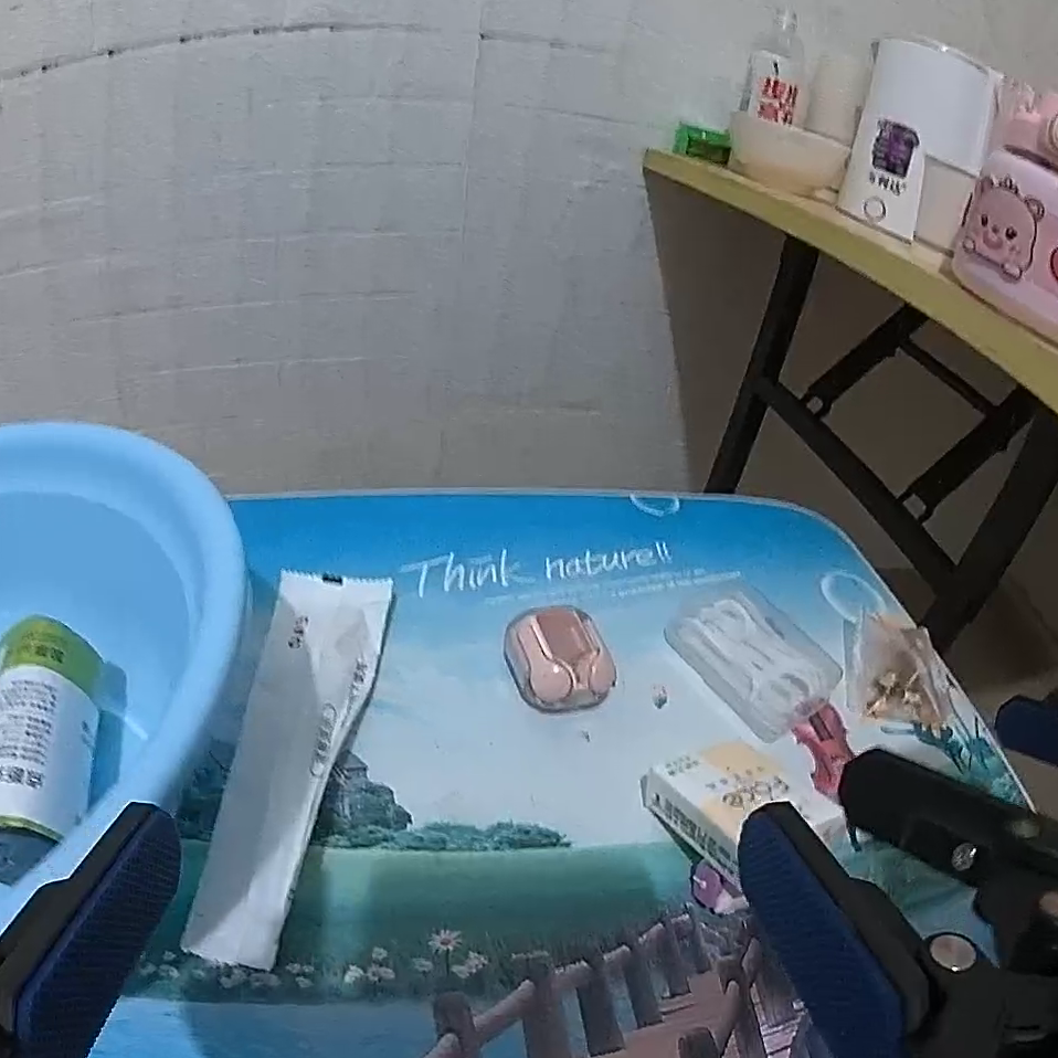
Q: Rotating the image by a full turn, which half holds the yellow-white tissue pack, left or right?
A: right
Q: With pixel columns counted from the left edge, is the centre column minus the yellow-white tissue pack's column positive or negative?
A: negative
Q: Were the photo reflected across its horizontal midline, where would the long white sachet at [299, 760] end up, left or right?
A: left
